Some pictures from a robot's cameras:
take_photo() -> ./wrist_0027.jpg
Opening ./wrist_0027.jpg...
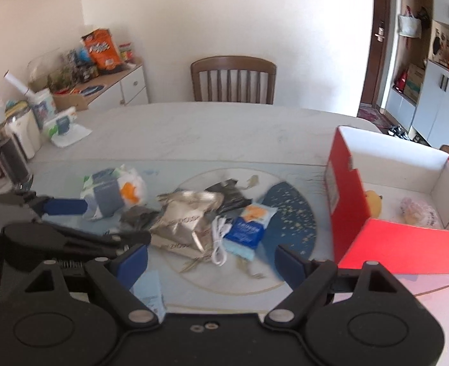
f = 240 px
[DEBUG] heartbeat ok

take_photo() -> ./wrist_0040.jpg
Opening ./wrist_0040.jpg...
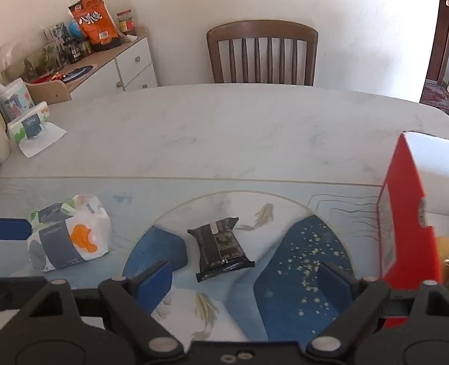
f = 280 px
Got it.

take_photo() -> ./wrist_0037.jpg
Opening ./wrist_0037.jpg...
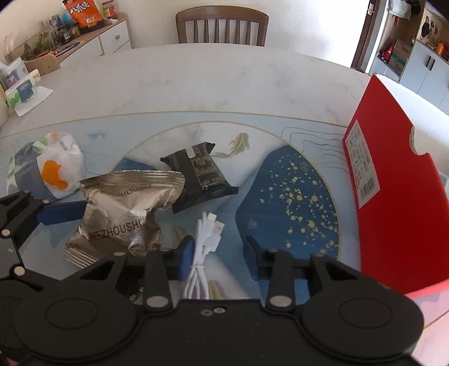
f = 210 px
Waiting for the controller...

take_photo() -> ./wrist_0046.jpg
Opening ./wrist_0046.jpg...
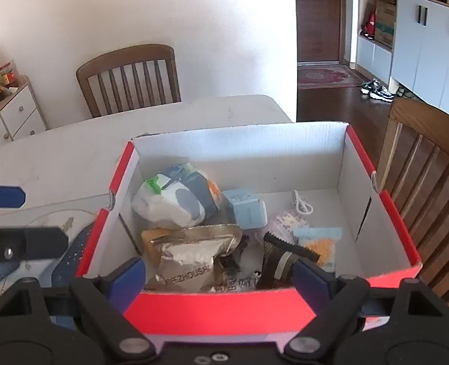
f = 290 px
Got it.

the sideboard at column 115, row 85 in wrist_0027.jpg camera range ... 931 mm.
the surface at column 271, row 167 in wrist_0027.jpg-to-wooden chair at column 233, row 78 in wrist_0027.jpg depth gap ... 776 mm.
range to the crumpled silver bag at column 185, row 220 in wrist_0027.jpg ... 313 mm.
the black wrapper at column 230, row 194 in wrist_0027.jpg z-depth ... 357 mm.
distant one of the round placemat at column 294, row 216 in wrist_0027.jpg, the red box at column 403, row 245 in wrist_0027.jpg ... The round placemat.
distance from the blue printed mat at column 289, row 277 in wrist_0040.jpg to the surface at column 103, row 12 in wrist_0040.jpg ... 1106 mm.
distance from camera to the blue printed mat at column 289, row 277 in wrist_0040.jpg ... 258 mm.
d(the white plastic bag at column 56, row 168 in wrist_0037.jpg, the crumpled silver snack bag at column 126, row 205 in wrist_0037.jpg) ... 111 mm.
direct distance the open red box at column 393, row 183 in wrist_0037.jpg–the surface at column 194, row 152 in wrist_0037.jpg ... 178 mm.
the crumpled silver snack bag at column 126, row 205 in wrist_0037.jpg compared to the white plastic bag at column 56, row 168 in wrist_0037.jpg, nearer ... The crumpled silver snack bag.
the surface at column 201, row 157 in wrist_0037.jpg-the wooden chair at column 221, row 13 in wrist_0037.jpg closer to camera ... The surface at column 201, row 157 in wrist_0037.jpg.
